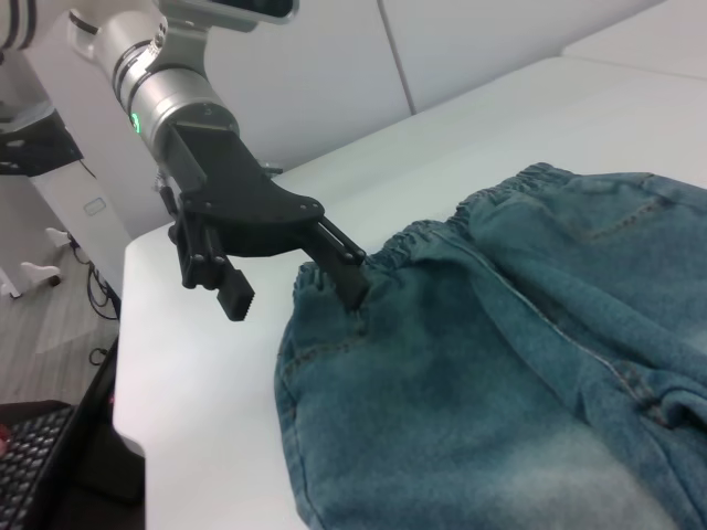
Give the depth of the waist at (442, 232) relative to the camera. (in mm) Answer in JSON.
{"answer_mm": 514}

How much distance separates the camera from the point at (84, 356) in mm? Answer in JSON.
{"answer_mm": 2158}

Let me know whether the point at (653, 190) is farther from the camera than 400 mm. Answer in JSON.
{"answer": true}

Which object has the greater depth, the point at (491, 481) or the point at (516, 74)? Answer in JSON.
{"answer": "point at (516, 74)"}

